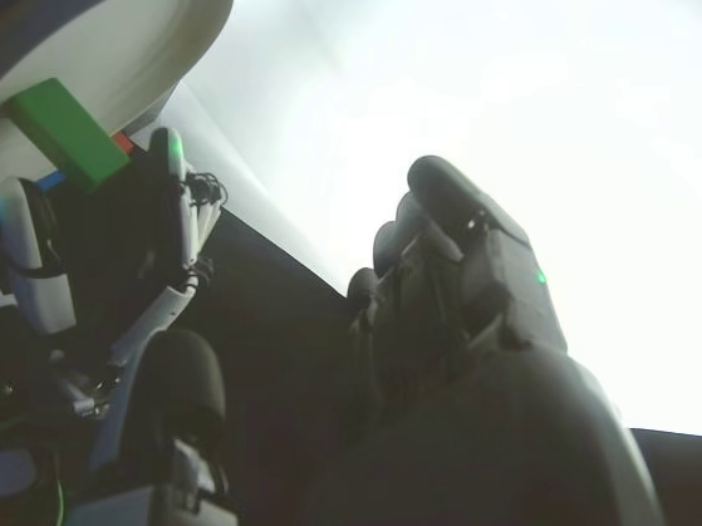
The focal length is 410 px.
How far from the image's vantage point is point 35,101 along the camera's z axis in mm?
256

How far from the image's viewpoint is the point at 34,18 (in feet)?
0.57

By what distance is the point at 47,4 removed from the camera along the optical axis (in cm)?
17.6

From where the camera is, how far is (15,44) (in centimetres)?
17.3

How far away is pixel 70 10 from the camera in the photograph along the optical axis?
0.582 ft
